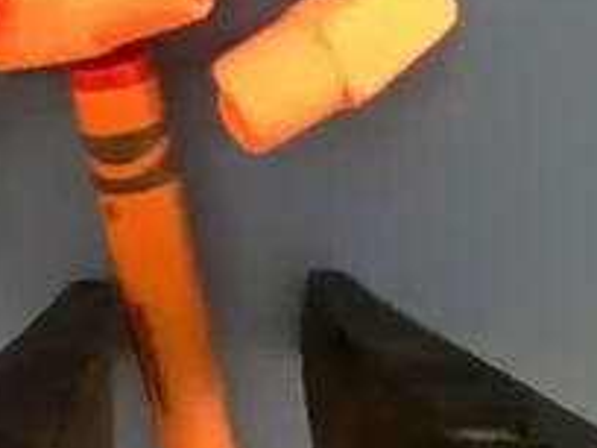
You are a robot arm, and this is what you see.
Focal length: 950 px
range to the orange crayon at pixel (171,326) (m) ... 0.100
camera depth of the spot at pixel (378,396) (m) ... 0.083
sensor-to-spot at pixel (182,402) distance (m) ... 0.104
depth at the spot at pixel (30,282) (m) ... 0.099
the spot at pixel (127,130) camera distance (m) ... 0.089
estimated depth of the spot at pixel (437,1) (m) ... 0.088
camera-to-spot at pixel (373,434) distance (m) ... 0.086
